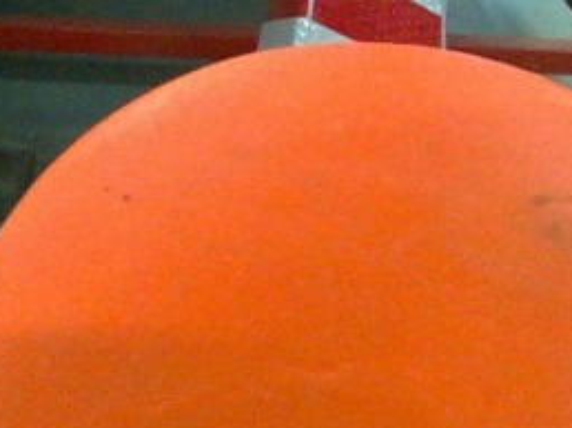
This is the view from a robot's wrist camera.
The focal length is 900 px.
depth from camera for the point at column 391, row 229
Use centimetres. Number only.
7.7
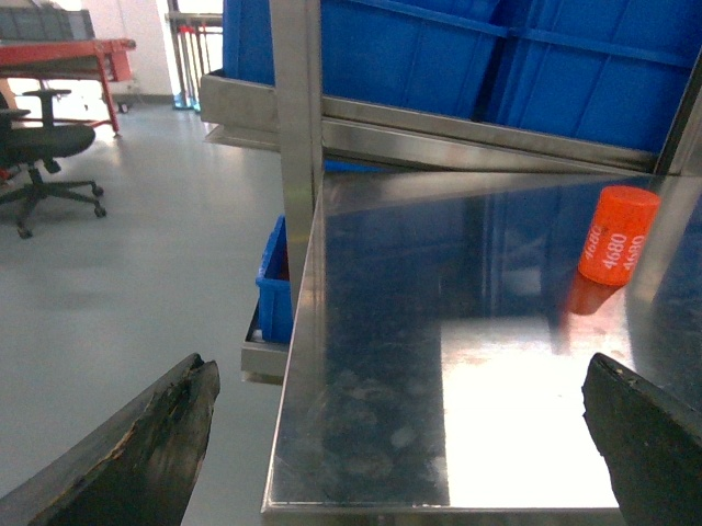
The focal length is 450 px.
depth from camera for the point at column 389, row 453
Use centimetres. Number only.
25.3
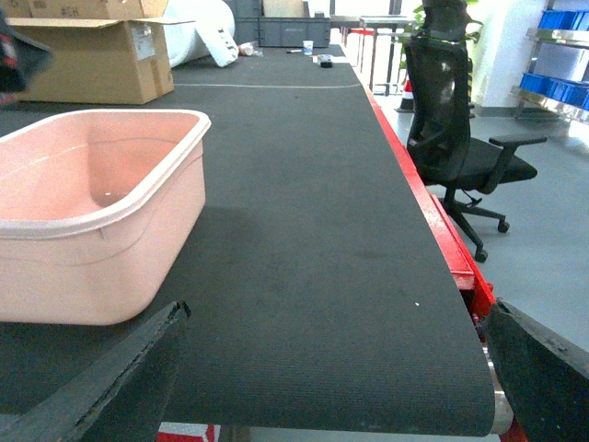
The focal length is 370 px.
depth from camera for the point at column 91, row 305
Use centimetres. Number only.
34.7
